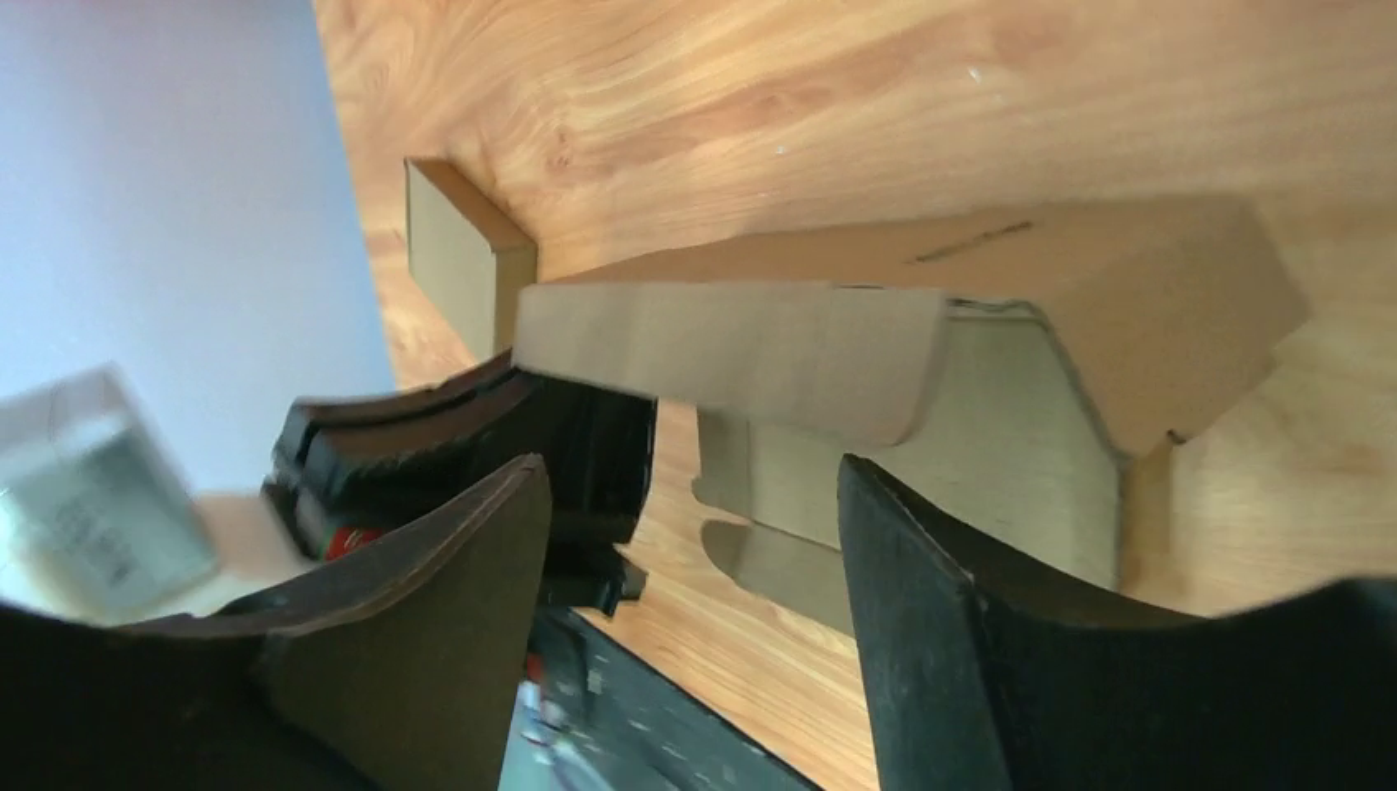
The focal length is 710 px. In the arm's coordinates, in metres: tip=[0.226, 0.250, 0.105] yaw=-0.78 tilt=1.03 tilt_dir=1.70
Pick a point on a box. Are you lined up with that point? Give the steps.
Box: at (1002, 346)
Where the gripper would land, going straight down: (931, 389)
Offset right in the picture ≈ 0.020 m
Offset up in the picture ≈ 0.017 m
Picture right, in the arm's axes = (cos(yaw), sin(yaw)) = (cos(-0.78), sin(-0.78)) = (0.711, -0.703)
Picture up, in the arm's axes = (-sin(yaw), cos(yaw)) = (0.703, 0.711)
Move = offset right · picture right + offset up · picture up = 0.020 · (0.711, -0.703) + 0.017 · (0.703, 0.711) = (0.026, -0.002) m
Target = tip + move = (0.226, 0.250) + (0.026, -0.002) = (0.252, 0.248) m
Length of the move = √(0.026² + (-0.002)²) = 0.026 m
Lined up (within 0.02 m)? 0.026 ≥ 0.02, so no
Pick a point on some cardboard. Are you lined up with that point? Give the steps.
Cardboard: at (473, 254)
Where the gripper would land, going straight down: (931, 389)
Offset right in the picture ≈ -0.271 m
Offset up in the picture ≈ 0.015 m
Picture right, in the arm's axes = (cos(yaw), sin(yaw)) = (cos(-0.78), sin(-0.78)) = (0.711, -0.703)
Picture up, in the arm's axes = (-sin(yaw), cos(yaw)) = (0.703, 0.711)
Move = offset right · picture right + offset up · picture up = -0.271 · (0.711, -0.703) + 0.015 · (0.703, 0.711) = (-0.182, 0.201) m
Target = tip + move = (0.226, 0.250) + (-0.182, 0.201) = (0.044, 0.451) m
Length of the move = √((-0.182)² + 0.201²) = 0.271 m
Lined up (within 0.02 m)? 0.271 ≥ 0.02, so no
